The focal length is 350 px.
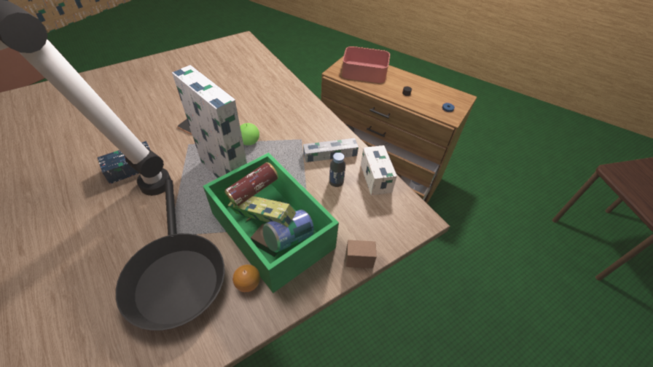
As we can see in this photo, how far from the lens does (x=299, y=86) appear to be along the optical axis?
1.416m

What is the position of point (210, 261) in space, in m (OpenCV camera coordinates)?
(-0.291, 0.196, 0.894)

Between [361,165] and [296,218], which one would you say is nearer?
[296,218]

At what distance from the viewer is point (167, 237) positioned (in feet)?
2.923

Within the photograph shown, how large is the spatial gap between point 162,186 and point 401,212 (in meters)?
0.690

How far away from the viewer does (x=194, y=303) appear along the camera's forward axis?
2.705 feet

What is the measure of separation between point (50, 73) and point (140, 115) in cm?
59.9

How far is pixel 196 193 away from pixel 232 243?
213mm

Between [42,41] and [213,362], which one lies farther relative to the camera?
[213,362]

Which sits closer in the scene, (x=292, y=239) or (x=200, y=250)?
(x=292, y=239)

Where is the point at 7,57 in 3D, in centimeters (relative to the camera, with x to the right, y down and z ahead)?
(-158.7, -62.6, 176.6)

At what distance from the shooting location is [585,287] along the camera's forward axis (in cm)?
186.3

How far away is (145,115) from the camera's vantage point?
1261 millimetres

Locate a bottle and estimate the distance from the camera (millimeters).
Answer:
(337, 170), 1023 millimeters

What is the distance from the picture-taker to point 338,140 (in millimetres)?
1154

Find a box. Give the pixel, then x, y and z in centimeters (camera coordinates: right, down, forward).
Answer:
(211, 121), at (-27.8, -14.9, 85.9)

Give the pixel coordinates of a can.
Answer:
(251, 184)

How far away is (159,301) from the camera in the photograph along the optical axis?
824 millimetres

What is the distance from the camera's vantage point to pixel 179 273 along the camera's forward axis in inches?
34.30

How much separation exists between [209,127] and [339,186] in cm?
41.1
